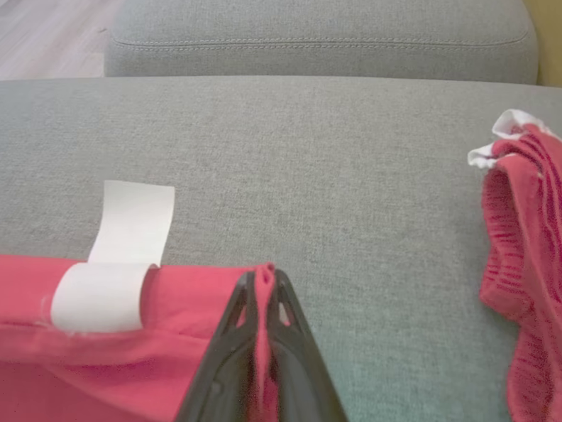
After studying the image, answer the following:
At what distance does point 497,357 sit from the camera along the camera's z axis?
150 millimetres

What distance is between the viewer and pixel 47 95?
302mm

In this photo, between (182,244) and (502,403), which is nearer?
(502,403)

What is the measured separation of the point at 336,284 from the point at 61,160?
200 mm

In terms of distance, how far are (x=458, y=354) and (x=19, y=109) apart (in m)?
0.357

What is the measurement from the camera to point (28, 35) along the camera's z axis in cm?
122.8

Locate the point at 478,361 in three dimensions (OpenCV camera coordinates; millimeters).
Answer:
(86, 65, 149)

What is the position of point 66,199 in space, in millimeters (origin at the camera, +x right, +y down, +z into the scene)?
(-132, -8, 208)

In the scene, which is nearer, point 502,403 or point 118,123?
point 502,403

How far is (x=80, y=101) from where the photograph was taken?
292mm

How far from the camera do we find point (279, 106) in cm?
27.4

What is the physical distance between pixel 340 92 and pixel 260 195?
134 millimetres

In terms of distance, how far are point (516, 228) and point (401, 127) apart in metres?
0.116

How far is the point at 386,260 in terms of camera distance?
0.590 feet

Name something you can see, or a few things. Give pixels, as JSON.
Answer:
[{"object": "white label", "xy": [116, 276]}]

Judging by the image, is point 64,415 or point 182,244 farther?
point 182,244

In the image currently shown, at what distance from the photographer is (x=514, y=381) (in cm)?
13.9

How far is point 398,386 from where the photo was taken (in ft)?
0.467
